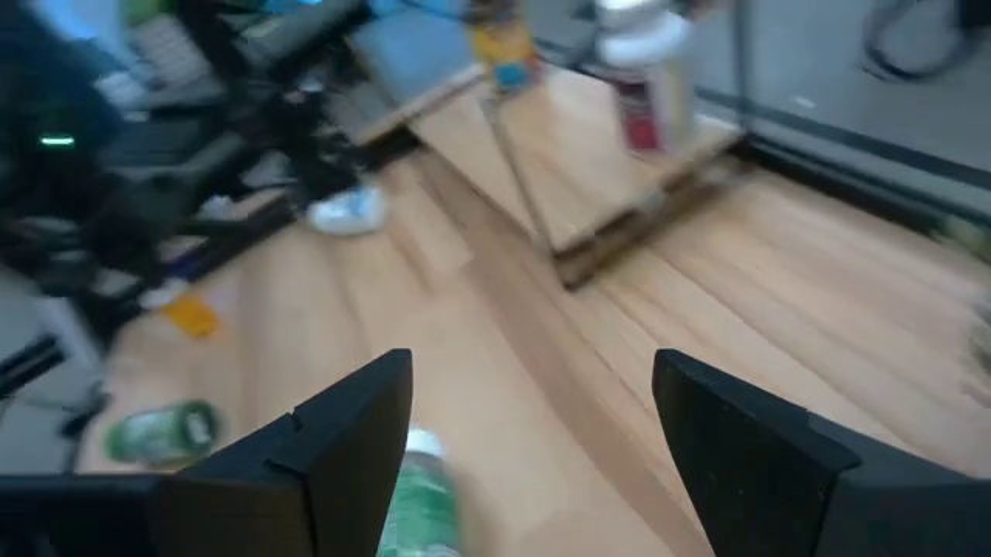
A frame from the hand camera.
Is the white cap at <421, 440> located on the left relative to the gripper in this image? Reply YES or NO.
YES
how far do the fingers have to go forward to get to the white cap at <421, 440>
172 millimetres forward.
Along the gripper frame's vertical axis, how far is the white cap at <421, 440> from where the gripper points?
155 millimetres down.
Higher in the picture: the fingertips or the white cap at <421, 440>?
The fingertips.
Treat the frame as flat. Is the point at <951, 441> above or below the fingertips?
Below.
